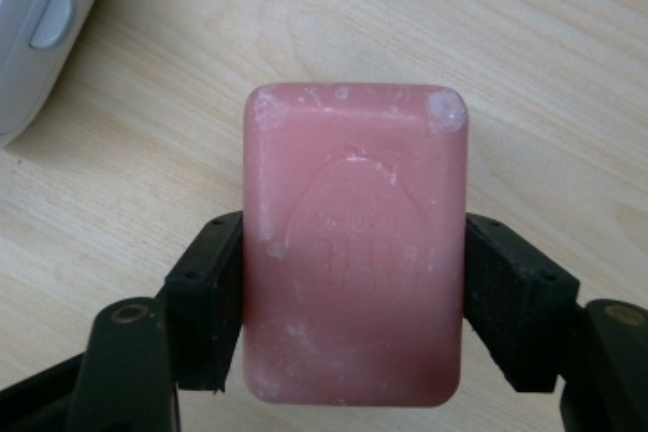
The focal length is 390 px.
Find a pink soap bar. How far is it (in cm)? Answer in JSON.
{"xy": [357, 146], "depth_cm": 8.4}
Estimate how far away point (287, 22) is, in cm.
15.9
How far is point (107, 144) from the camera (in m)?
0.162
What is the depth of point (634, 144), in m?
0.161
